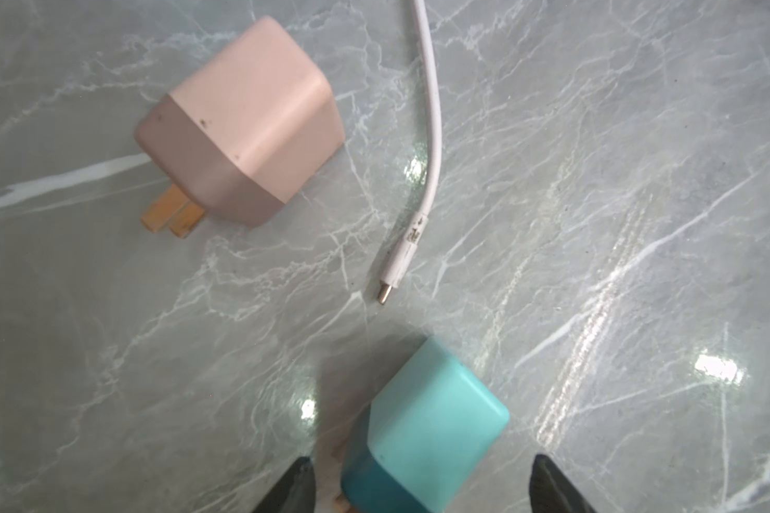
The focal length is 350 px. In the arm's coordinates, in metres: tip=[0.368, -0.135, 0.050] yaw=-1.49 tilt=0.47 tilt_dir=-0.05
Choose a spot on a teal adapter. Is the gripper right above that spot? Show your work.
Teal adapter: pixel (425, 443)
Going straight down, the gripper lands at: (427, 472)
Offset right in the picture ≈ -0.001 m
Offset up in the picture ≈ 0.008 m
Picture right, in the arm's axes = (cos(yaw), sin(yaw)) = (cos(-1.49), sin(-1.49)) = (0.081, -0.997)
Picture up, in the arm's axes = (-sin(yaw), cos(yaw)) = (0.997, 0.081)
Move = offset right × picture right + offset up × picture up = -0.001 × (0.081, -0.997) + 0.008 × (0.997, 0.081) = (0.008, 0.002) m
Target = tip + move = (0.368, -0.135) + (0.008, 0.002) = (0.376, -0.133) m
Length of the move = √(0.008² + 0.002²) = 0.008 m
Lined up (within 0.02 m)? 0.008 < 0.02, so yes
